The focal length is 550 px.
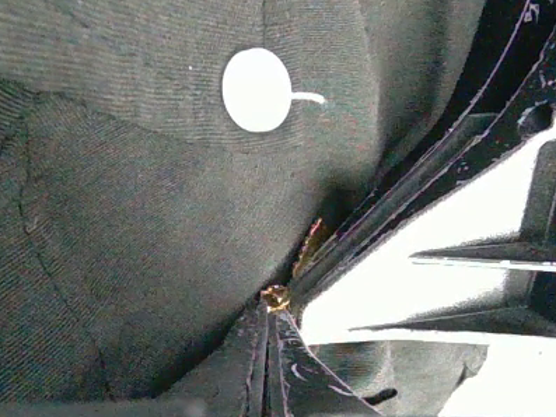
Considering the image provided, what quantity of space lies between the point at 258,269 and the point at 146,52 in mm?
78

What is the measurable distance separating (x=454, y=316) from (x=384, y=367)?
0.047m

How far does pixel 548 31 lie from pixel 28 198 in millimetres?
144

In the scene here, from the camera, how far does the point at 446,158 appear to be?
0.480 feet

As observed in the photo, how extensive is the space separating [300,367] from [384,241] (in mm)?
51

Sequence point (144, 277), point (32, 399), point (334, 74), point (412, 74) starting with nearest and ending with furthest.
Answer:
point (32, 399)
point (144, 277)
point (334, 74)
point (412, 74)

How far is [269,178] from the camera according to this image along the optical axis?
0.126m

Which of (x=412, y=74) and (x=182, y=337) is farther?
(x=412, y=74)

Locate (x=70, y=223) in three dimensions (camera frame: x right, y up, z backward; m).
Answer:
(-0.031, -0.002, -0.082)

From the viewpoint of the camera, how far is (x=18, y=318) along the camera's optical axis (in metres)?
0.075

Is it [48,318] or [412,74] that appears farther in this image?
[412,74]

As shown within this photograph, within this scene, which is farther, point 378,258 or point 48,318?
point 378,258

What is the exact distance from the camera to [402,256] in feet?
0.454

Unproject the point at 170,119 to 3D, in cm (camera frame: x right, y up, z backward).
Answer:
(-1.3, 1.1, -6.8)

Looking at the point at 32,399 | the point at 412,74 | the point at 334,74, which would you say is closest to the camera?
the point at 32,399

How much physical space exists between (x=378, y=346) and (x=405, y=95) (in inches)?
3.31

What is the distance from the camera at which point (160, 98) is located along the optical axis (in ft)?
0.217

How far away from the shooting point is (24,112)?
0.211 feet

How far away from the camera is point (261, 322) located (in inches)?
4.79

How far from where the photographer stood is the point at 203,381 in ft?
0.282

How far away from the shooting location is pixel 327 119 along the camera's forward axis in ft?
0.412

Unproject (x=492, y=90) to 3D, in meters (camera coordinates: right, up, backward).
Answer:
(0.060, 0.033, -0.155)
